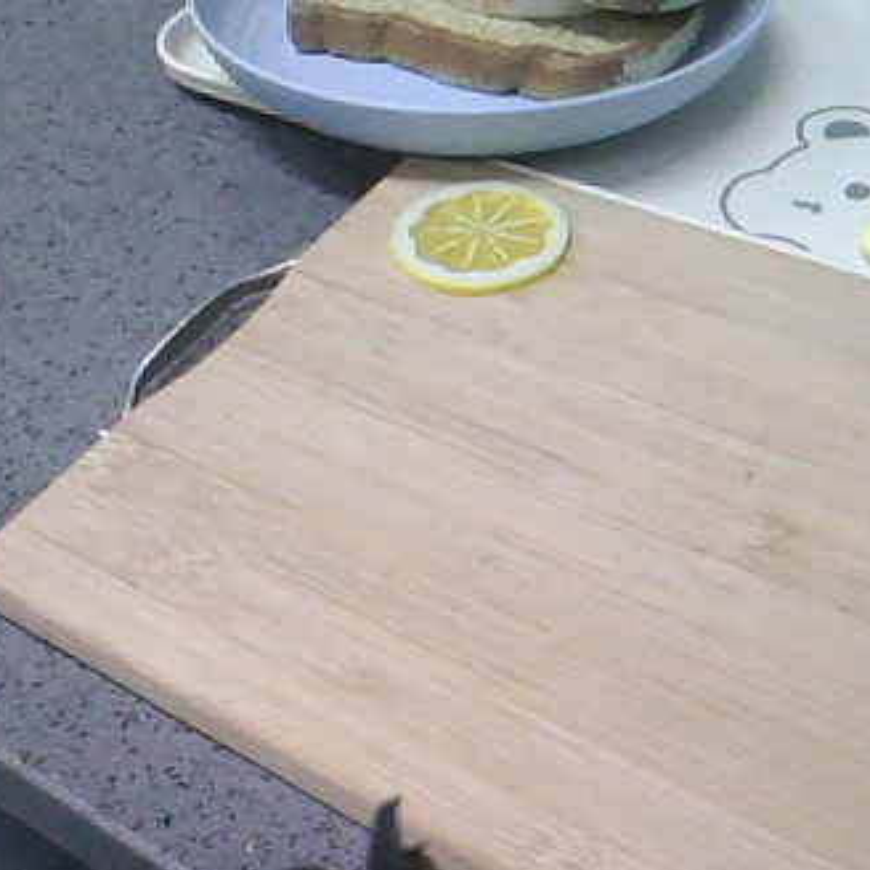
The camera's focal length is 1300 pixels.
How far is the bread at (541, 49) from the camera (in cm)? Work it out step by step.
Physical span ≈ 15.1 cm
Edge pixels: (294, 44), (682, 53)
Apparent span = √((682 − 294)² + (53 − 44)²) = 388 px
Depth = focal length × physical span ÷ apparent span = 1300 × 15.1 ÷ 388 = 50.6 cm
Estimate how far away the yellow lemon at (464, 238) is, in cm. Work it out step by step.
Physical span ≈ 5.7 cm
Edge pixels: (393, 238), (566, 238)
Apparent span = 566 − 393 = 173 px
Depth = focal length × physical span ÷ apparent span = 1300 × 5.7 ÷ 173 = 42.8 cm
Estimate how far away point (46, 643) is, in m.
0.365
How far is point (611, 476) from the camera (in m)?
0.367
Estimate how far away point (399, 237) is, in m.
0.439
